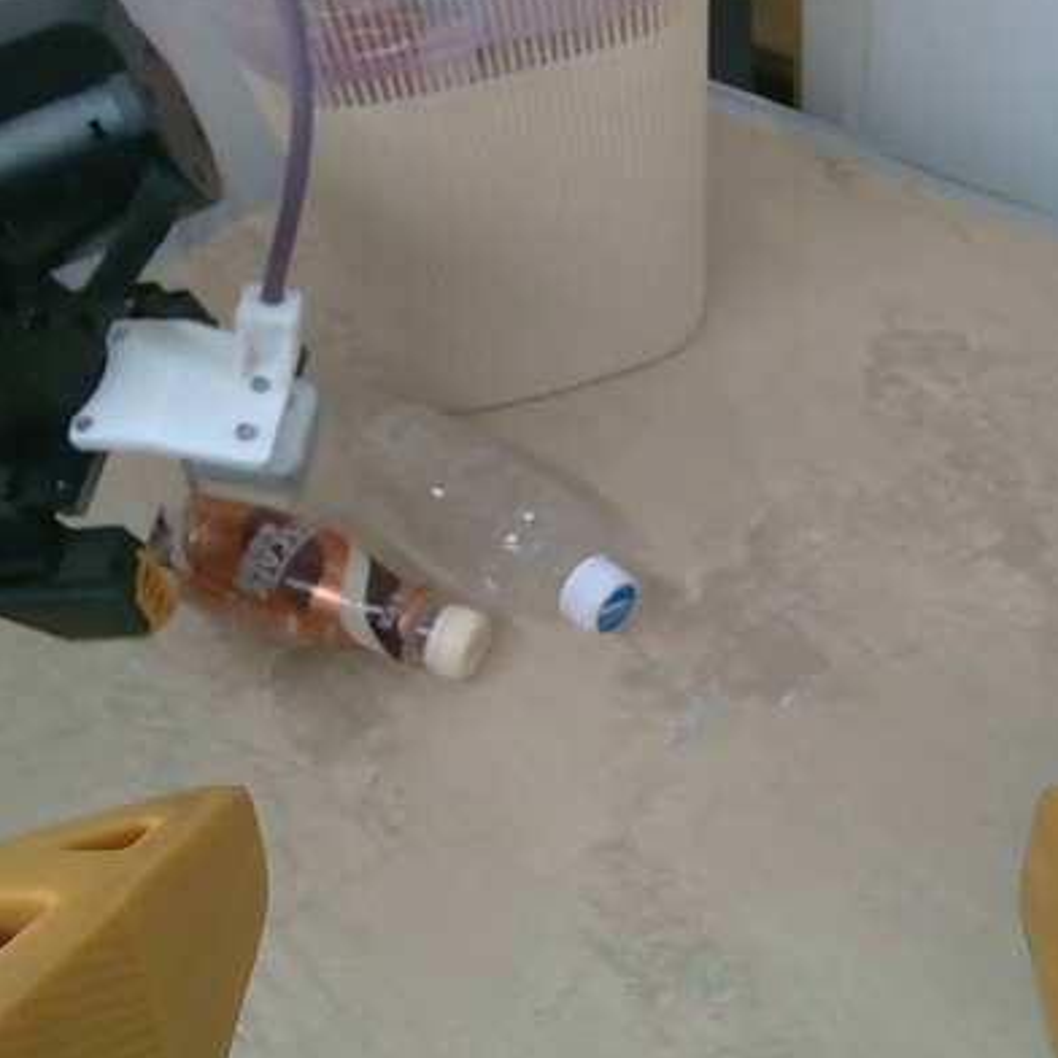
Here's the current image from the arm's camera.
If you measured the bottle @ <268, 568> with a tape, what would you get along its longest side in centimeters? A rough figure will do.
I'd say 16 cm.
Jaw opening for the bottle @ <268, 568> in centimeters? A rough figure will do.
Best guess: 5 cm.
